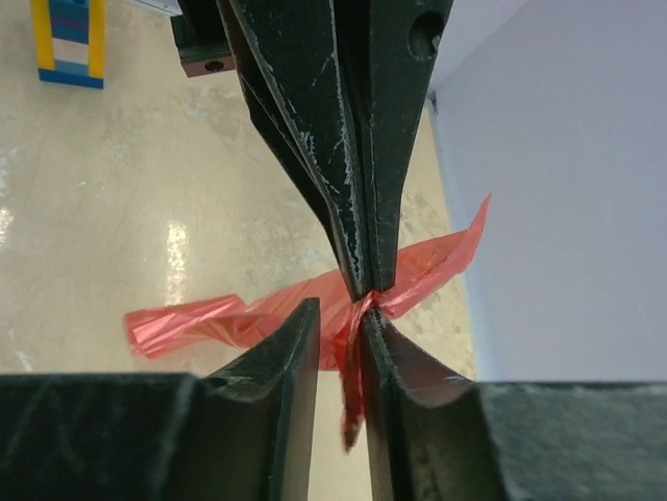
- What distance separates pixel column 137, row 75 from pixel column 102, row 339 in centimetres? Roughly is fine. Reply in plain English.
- The 3D distance between pixel column 137, row 75 and pixel column 102, row 339 comes to 34 cm.
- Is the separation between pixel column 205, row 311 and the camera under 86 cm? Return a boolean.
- True
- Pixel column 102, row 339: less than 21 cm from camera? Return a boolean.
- False
